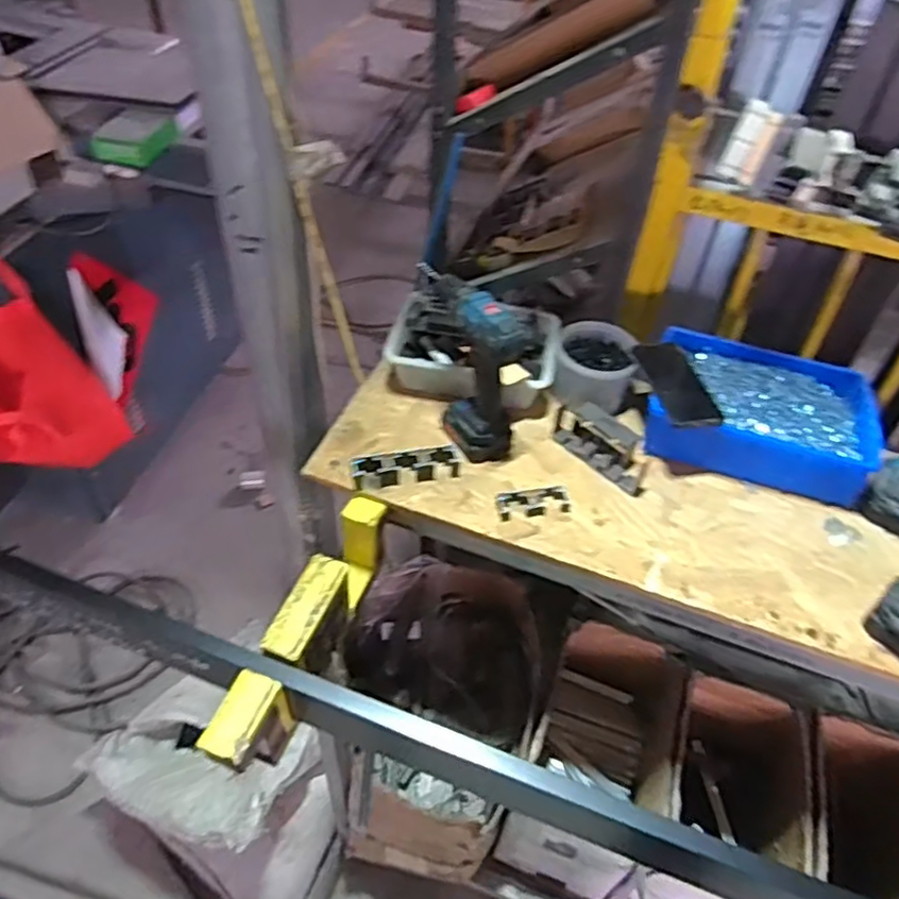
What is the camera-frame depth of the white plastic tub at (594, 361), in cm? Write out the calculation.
Edge pixels: (603, 321), (604, 412)
Physical span across the view ≈ 13.2 cm
Span in the image = sqrt((604 - 603)^2 + (412 - 321)^2) = 91 px
Focal length ≈ 700 px
Depth = focal length * physical span / span in the image = 700 * 13.2 / 91 = 101.5 cm
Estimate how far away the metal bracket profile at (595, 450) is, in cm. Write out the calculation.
Edge pixels: (557, 411), (643, 472)
Physical span across the view ≈ 14.2 cm
Span in the image = sqrt((643 - 557)^2 + (472 - 411)^2) = 105 px
Depth = focal length * physical span / span in the image = 700 * 14.2 / 105 = 94.7 cm
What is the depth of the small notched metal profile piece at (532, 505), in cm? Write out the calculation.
Edge pixels: (495, 507), (569, 498)
Physical span across the view ≈ 9.3 cm
Span in the image = sqrt((569 - 495)^2 + (507 - 498)^2) = 75 px
Depth = focal length * physical span / span in the image = 700 * 9.3 / 75 = 86.8 cm
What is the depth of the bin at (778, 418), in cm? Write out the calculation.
Edge pixels: (652, 393), (884, 451)
Physical span across the view ≈ 33.6 cm
Span in the image = sqrt((884 - 652)^2 + (451 - 393)^2) = 239 px
Depth = focal length * physical span / span in the image = 700 * 33.6 / 239 = 98.4 cm
